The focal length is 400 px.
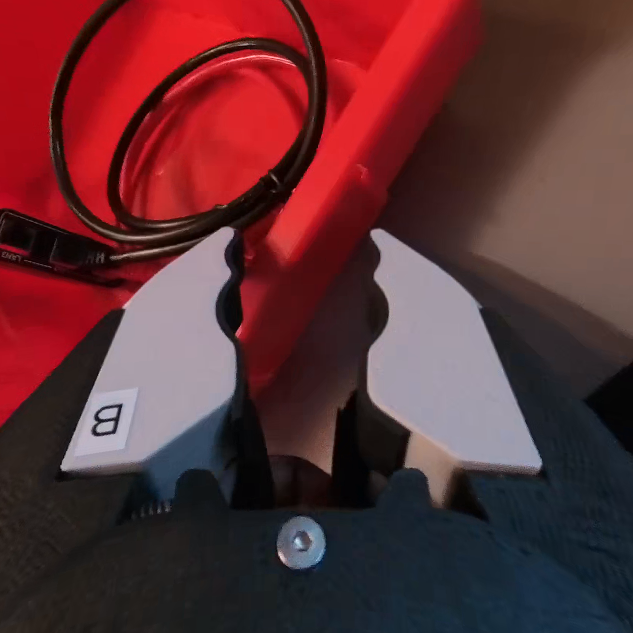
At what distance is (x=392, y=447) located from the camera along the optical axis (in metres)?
0.074

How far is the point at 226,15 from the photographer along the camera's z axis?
20.1cm

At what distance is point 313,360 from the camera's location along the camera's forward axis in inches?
6.69

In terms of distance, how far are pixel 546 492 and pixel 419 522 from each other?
0.021 meters

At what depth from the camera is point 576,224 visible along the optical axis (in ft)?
0.432

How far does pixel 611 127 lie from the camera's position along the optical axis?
0.424 ft

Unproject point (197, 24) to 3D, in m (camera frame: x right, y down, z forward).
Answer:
(-0.073, -0.181, 0.226)

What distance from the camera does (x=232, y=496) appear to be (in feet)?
0.489

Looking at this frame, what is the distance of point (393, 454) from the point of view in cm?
7.5

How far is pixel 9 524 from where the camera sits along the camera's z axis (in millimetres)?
58

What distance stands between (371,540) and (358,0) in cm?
16.0

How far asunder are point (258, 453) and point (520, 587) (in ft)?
0.398

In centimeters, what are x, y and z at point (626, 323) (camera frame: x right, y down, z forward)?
(9.1, 0.1, 12.4)

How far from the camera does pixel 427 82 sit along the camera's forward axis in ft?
0.385

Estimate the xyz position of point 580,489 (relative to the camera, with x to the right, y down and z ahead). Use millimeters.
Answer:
(38, 24, 63)

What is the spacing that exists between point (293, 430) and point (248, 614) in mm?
122
